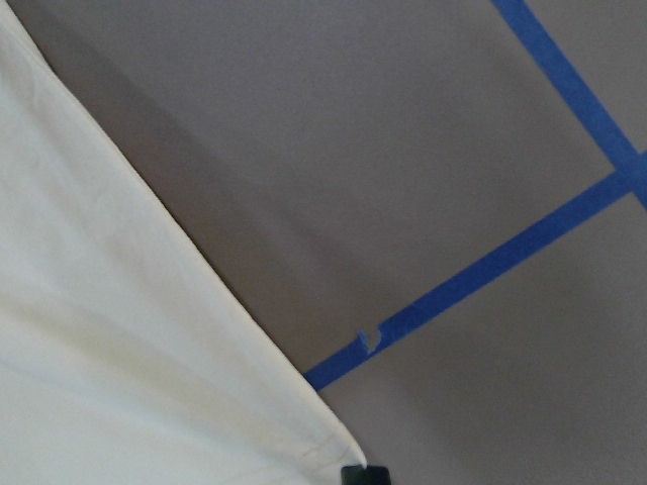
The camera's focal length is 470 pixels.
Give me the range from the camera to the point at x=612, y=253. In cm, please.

18.4

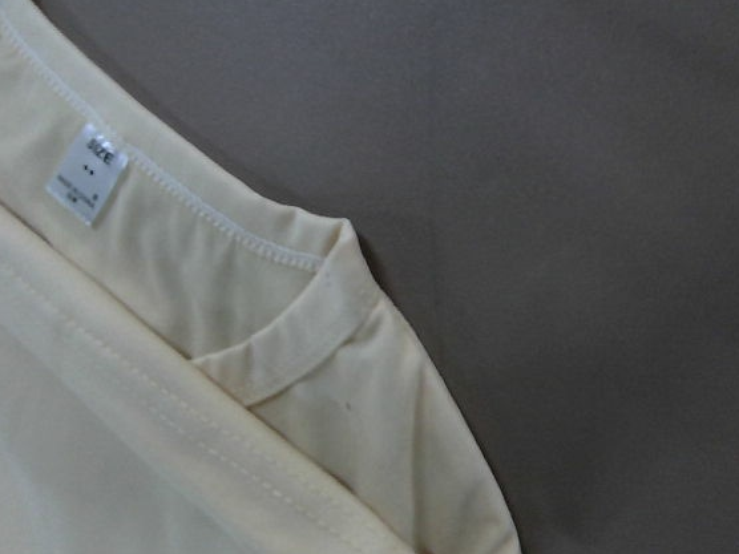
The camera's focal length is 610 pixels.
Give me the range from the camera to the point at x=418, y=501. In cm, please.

16.9

